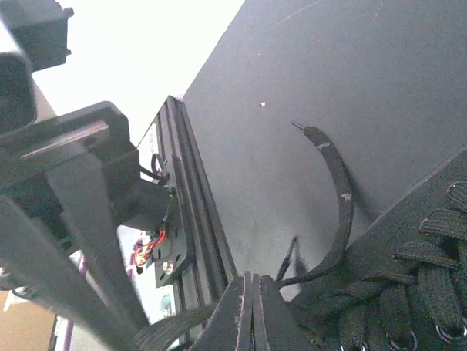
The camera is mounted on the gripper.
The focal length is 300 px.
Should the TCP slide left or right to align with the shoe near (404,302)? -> Right.
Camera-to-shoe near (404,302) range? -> About 4.0 inches.
